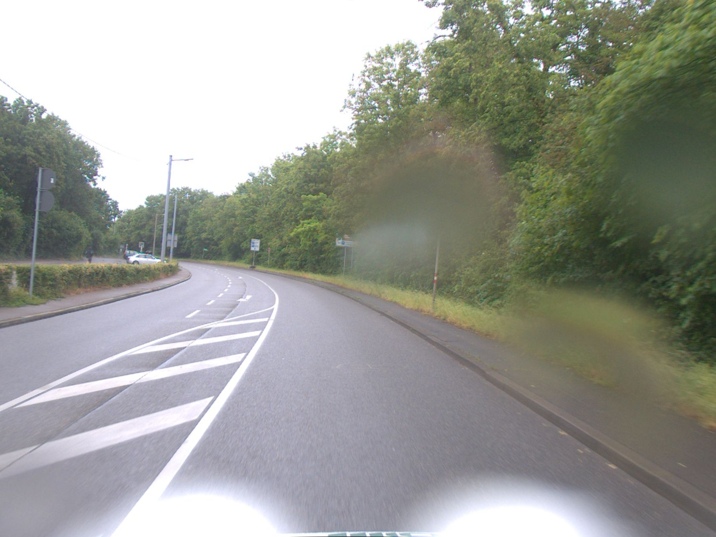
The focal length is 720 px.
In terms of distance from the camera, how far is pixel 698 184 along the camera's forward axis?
9.28m

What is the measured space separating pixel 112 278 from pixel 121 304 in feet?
27.1

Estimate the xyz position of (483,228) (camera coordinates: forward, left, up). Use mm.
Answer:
(25718, -4458, 1334)

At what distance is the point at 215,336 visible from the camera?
49.9ft

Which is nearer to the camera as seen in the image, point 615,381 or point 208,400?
point 208,400

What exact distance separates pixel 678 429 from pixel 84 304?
18751 millimetres

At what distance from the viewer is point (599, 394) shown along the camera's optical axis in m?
8.45

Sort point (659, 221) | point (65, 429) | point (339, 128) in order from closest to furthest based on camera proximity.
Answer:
point (65, 429) → point (659, 221) → point (339, 128)

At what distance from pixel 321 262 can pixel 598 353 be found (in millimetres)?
60523

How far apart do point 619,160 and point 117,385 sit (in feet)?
27.0

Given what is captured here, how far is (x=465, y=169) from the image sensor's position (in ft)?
103

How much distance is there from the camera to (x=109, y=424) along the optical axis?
22.4 ft

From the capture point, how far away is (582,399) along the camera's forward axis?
7961 mm

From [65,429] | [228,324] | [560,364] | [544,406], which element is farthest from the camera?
[228,324]

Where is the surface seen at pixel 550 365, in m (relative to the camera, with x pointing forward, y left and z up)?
(10.67, -2.82, -1.36)

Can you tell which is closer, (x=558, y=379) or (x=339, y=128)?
(x=558, y=379)

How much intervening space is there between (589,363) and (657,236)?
10.3 feet

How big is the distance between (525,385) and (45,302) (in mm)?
15916

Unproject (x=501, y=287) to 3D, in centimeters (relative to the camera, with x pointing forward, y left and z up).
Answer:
(2227, -442, -57)

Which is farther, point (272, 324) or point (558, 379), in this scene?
point (272, 324)

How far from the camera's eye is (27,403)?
7593 millimetres

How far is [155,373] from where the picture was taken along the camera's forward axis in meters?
9.94

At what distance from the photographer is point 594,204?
13.3 m
